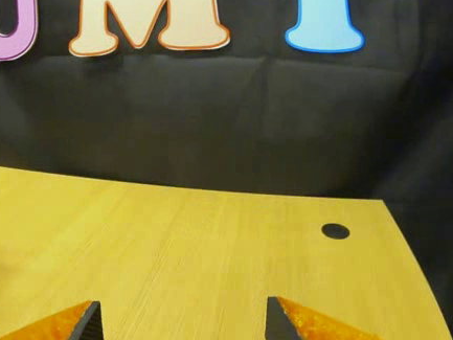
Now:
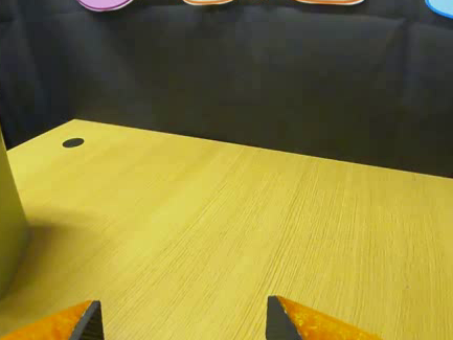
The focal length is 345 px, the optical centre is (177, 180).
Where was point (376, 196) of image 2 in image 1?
[245, 218]
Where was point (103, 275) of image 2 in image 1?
[11, 303]
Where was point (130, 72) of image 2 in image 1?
[24, 119]
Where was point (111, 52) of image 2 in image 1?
[8, 100]
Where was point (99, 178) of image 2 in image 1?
[2, 218]
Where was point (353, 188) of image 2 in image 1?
[223, 214]
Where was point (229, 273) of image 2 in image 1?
[110, 294]
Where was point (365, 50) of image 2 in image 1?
[231, 89]
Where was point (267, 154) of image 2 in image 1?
[148, 188]
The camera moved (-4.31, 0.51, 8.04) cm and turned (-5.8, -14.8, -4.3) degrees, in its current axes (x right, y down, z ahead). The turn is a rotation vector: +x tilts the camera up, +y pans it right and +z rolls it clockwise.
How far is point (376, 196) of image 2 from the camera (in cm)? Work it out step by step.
Match in image 1: (245, 218)
Lens distortion: too large to triangulate
Estimated depth ≈ 47.5 cm
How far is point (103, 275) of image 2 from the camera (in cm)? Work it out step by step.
Match in image 1: (11, 303)
Lens distortion: too large to triangulate
Estimated depth ≈ 36.8 cm
